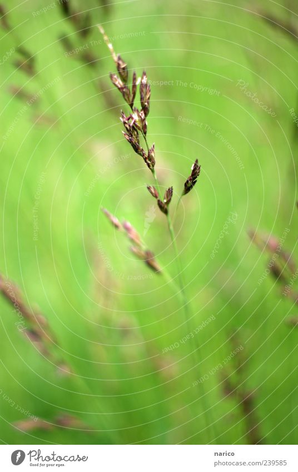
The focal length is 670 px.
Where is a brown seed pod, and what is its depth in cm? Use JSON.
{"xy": [192, 178], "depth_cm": 9.2}
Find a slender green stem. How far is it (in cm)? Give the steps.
Location: (186, 310)
Edges: (144, 137), (213, 439)
Size in pixels = √((213 - 144)² + (439 - 137)²) = 310 px
Actual size ≈ 5.5 cm
Distance = focal length × actual size / size in pixels = 670 × 5.5 / 310 = 11.9 cm
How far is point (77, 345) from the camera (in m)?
0.128
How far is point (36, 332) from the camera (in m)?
0.112
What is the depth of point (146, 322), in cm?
12.9
